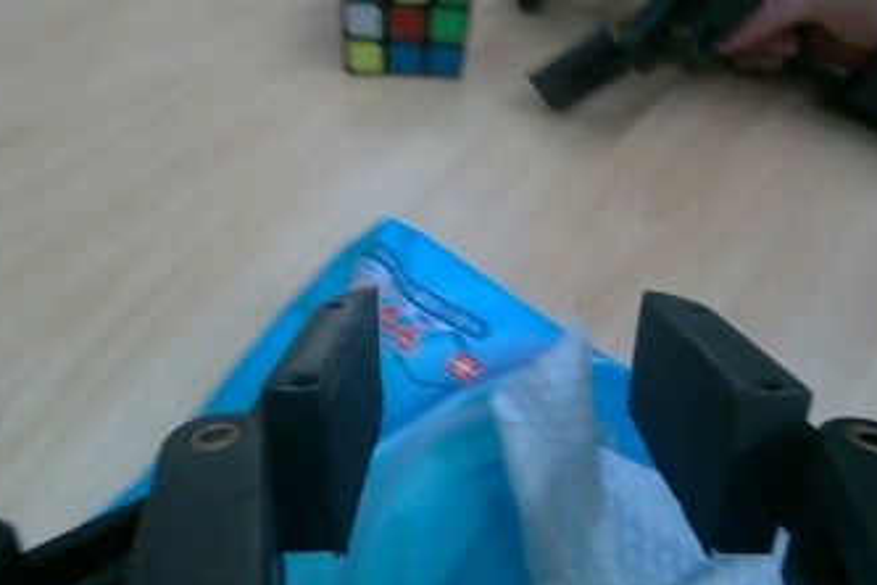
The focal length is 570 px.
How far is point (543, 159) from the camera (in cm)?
25.9
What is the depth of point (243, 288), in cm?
21.3
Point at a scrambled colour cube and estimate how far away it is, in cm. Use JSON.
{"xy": [404, 32], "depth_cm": 25.4}
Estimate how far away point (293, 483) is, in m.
0.075
